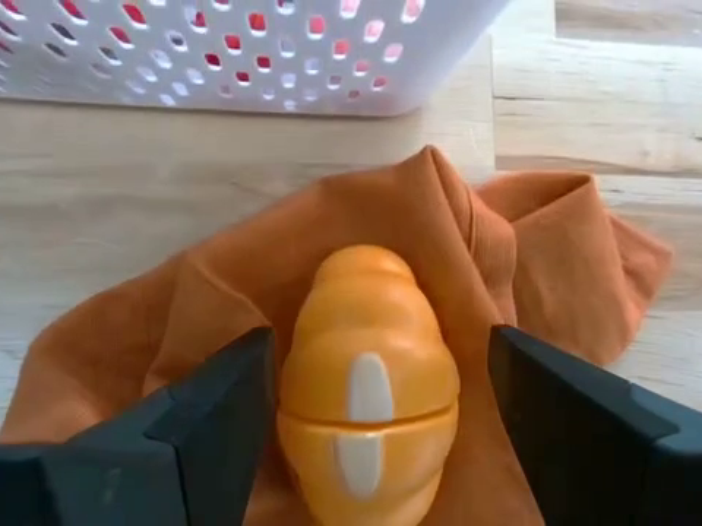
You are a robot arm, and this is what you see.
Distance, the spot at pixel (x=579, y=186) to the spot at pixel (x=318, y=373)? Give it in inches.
3.7 in
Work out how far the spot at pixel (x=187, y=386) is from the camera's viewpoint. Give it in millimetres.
74 mm
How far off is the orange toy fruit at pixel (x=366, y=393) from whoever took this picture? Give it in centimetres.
9.5 cm
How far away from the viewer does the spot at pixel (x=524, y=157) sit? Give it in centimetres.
15.2 cm
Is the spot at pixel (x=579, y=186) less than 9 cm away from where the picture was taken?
nope
